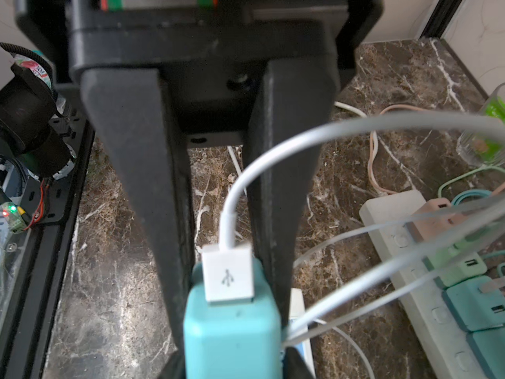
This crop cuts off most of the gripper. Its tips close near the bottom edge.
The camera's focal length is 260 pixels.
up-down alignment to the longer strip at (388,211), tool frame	down 2.5 in
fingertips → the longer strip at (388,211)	12.7 in
